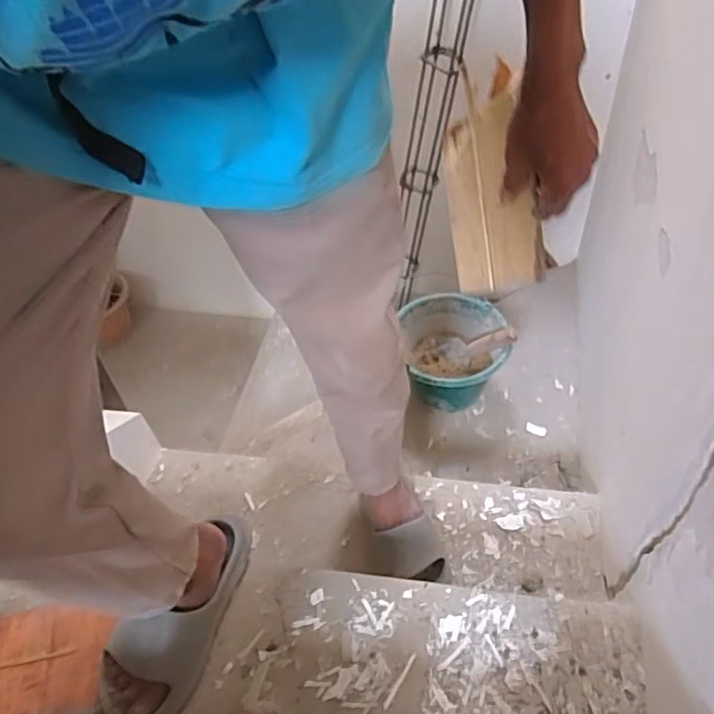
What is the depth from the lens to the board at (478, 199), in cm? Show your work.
Edges: (478, 101), (506, 295)
Physical size parallel to the image plane ≈ 20.7 cm
Size in the image = √((506 − 478)² + (295 − 101)²) = 196 px
Focal length ≈ 600 px
Depth = focal length × physical size ÷ size in the image = 600 × 20.7 ÷ 196 = 63.4 cm
